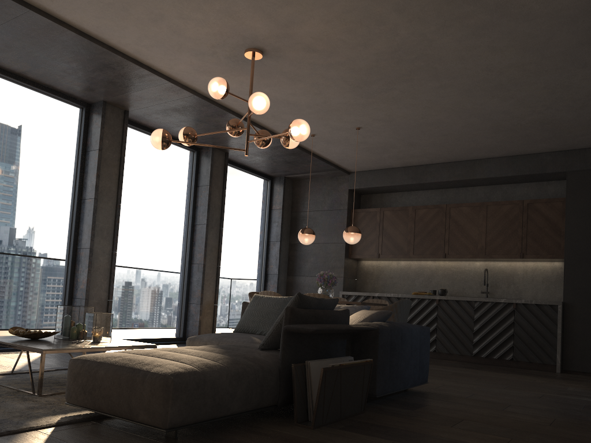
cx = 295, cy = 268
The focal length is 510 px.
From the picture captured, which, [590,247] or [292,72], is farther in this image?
[590,247]

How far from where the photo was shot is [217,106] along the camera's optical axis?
615 cm

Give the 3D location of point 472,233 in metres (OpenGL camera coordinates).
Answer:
(2.71, 0.53, -7.81)

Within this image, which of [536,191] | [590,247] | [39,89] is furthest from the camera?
[536,191]

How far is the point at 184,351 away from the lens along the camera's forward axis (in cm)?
305

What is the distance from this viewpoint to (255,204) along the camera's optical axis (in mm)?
9129

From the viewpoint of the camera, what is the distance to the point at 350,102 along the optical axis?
19.3 feet

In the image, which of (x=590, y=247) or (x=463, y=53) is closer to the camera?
(x=463, y=53)

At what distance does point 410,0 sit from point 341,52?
97 cm

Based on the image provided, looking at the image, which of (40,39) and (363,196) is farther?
(363,196)

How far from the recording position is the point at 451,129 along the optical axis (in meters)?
6.55

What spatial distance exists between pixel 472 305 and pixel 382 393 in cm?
421

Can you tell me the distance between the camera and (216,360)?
2.87 meters

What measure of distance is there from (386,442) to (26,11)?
441cm

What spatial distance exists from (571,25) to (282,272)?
20.3 ft

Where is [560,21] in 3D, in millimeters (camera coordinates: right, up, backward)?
(2089, 1948, -4023)

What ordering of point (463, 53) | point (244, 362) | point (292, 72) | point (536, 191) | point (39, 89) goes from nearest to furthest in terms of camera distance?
point (244, 362), point (463, 53), point (292, 72), point (39, 89), point (536, 191)

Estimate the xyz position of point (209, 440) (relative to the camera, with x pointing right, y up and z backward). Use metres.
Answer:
(-0.43, -0.86, -2.55)

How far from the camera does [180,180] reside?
763 centimetres

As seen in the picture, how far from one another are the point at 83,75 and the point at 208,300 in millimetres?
3556

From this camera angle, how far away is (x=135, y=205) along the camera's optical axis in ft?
22.8

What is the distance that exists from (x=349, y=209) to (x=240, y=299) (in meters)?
2.47

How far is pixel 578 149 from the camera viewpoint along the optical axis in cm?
698
